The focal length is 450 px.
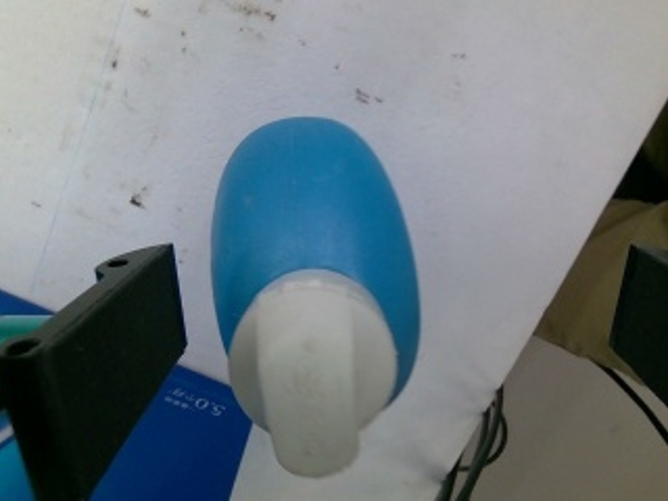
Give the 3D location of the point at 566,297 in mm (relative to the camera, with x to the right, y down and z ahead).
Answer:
(221, 45, 418)

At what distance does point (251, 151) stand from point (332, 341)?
0.190 feet

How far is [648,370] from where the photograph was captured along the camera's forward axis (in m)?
0.087

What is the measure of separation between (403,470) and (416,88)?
0.823ft

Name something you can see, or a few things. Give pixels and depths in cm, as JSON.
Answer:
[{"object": "white cap", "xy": [312, 385], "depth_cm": 8.2}, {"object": "bottle", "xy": [318, 272], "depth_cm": 9.5}]

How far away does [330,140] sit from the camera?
11.3 cm

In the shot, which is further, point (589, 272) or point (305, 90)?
point (589, 272)

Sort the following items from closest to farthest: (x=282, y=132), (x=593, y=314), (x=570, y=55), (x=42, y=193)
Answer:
(x=282, y=132) → (x=570, y=55) → (x=42, y=193) → (x=593, y=314)

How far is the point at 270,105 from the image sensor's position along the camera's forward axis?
10.13 inches

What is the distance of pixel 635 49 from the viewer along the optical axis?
24.7 cm

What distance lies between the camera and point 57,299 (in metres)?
0.284

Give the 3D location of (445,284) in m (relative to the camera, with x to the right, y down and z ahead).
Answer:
(0.070, 0.021, 0.280)

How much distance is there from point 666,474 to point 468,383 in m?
1.175

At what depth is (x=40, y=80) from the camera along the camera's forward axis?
25.6cm

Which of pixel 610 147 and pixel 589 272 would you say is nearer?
pixel 610 147

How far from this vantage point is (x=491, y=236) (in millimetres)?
272

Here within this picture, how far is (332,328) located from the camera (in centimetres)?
8.2

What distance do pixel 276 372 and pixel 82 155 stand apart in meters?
0.238
